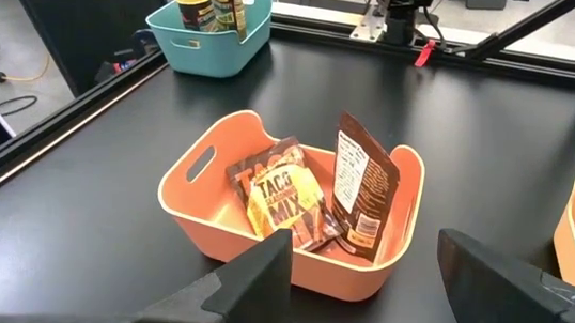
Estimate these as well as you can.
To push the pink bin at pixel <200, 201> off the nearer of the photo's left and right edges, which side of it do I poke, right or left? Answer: right
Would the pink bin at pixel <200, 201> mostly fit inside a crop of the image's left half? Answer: yes
